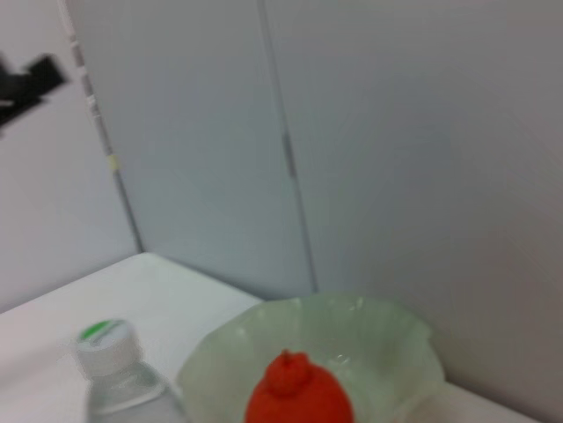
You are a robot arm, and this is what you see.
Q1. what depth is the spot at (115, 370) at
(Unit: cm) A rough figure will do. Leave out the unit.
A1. 29

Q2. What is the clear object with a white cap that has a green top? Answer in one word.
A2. Bottle

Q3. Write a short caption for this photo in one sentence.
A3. A red object and a pale scalloped dish sit near a clear capped bottle on a white surface beside grey panels.

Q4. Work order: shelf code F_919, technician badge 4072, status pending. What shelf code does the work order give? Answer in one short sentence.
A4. The shelf code is F_919.

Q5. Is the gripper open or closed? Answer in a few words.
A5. It can't be told from this view.

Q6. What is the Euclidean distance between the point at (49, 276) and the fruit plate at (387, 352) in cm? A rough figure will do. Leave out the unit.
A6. 55

